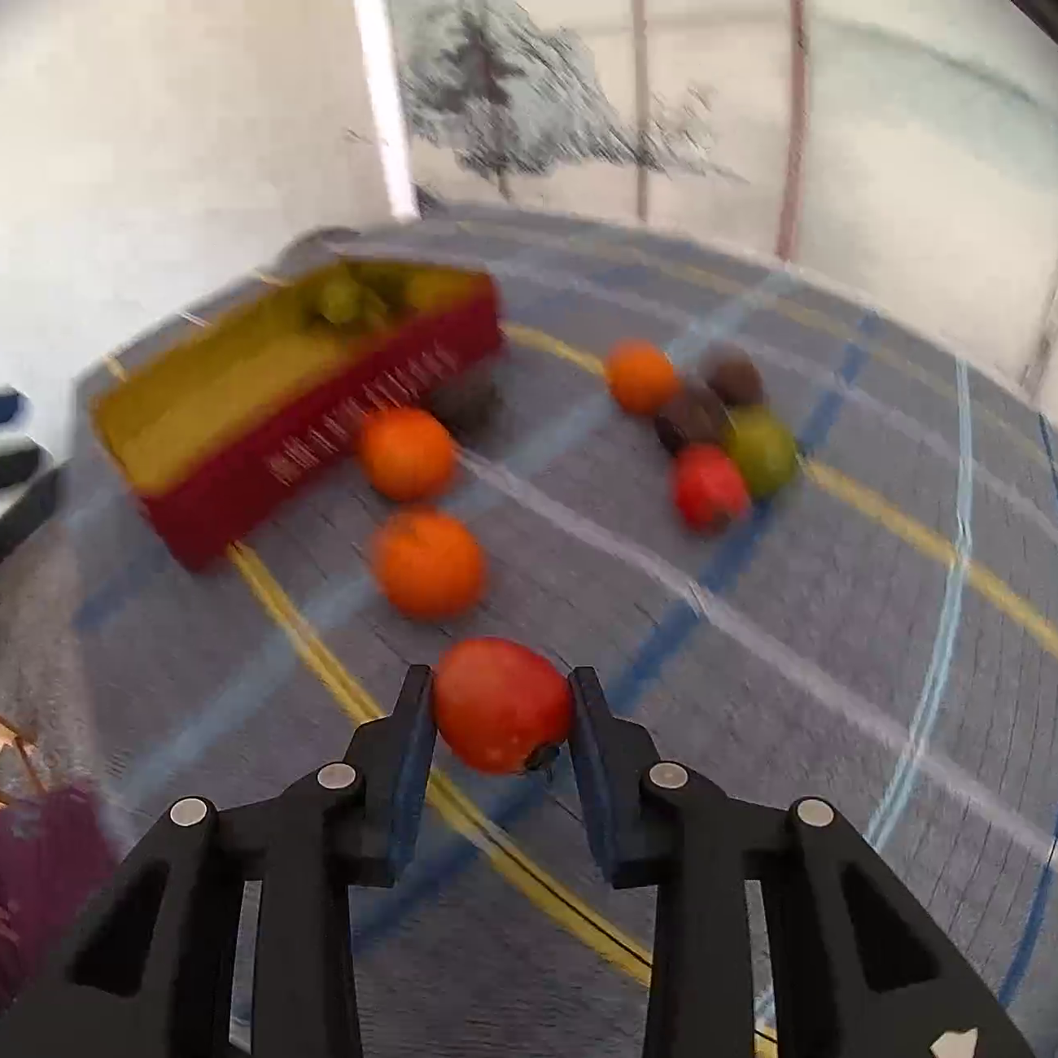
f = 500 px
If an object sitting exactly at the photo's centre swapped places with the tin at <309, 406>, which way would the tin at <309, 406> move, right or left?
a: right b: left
a: right
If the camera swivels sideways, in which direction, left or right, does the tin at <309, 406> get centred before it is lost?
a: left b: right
a: left
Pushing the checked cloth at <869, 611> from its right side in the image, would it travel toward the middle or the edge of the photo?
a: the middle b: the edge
a: the middle
